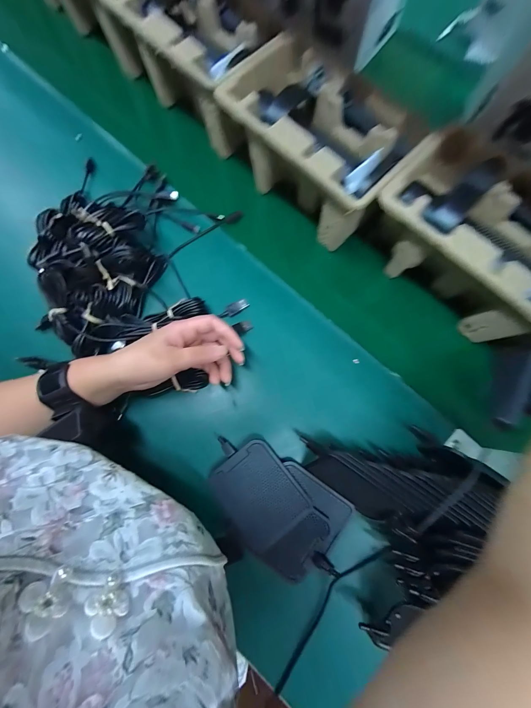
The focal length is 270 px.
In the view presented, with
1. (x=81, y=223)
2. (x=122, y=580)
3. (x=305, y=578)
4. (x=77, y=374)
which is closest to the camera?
(x=122, y=580)

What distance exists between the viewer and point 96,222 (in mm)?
348

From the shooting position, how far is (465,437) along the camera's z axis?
1.059 feet

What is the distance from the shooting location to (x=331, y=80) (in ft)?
1.044

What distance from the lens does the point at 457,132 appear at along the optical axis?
0.299m

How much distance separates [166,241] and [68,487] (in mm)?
314

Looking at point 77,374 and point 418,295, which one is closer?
point 77,374

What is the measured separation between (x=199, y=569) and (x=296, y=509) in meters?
0.143

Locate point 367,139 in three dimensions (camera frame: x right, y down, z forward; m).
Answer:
(0.119, -0.252, 0.314)

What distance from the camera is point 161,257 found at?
1.204 ft

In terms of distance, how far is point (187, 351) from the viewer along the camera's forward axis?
271mm

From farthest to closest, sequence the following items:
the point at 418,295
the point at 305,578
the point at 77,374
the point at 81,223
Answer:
the point at 418,295
the point at 81,223
the point at 305,578
the point at 77,374

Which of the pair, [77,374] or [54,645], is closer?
[54,645]

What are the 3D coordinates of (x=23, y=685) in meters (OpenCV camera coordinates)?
(-0.102, 0.140, 0.113)

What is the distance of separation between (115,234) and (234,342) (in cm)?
21.8

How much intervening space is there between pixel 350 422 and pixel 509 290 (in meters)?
0.214

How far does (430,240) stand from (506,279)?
0.081 metres

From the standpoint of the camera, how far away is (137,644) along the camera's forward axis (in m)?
0.134

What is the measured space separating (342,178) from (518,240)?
0.699 feet

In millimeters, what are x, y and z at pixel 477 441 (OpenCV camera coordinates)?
(253, 104, 319)

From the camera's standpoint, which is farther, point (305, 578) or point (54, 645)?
point (305, 578)

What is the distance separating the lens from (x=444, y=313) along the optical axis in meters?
0.388

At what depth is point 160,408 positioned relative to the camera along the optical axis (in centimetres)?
33.5
